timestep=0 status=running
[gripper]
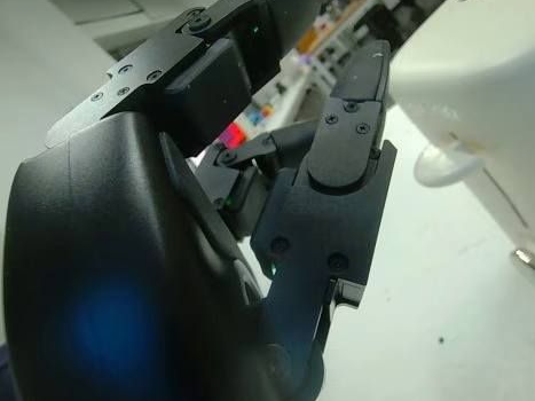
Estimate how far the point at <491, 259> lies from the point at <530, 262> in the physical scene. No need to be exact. approx. 4 inches
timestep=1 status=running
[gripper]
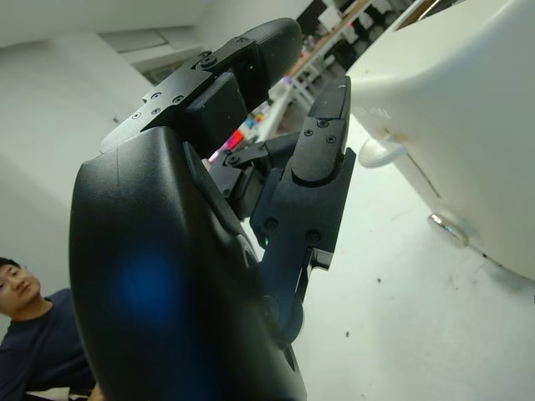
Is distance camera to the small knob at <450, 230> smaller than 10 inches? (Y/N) Y
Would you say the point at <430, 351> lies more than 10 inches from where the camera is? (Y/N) N
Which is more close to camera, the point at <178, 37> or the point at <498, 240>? the point at <498, 240>
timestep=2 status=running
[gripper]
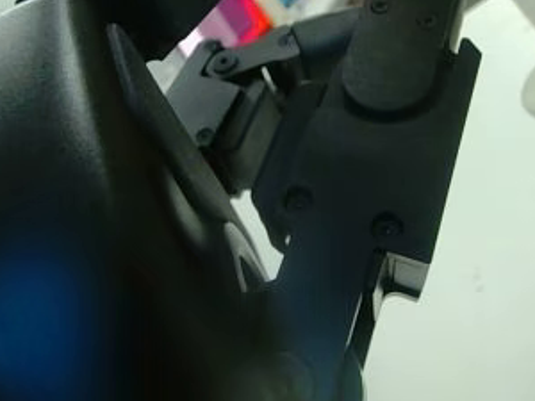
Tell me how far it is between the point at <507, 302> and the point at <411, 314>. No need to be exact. approx. 3 inches
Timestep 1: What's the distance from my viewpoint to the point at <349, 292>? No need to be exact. approx. 10 inches
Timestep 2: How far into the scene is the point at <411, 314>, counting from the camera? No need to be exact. approx. 14 inches
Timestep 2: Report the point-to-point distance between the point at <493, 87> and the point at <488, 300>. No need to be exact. approx. 9 inches
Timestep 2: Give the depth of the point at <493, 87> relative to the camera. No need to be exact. approx. 18 inches
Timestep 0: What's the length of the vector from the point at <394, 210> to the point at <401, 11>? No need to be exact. approx. 130 inches
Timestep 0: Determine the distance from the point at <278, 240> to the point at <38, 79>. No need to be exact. approx. 107 inches
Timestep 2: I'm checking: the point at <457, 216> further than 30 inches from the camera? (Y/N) N
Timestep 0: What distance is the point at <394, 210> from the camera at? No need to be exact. approx. 16 inches
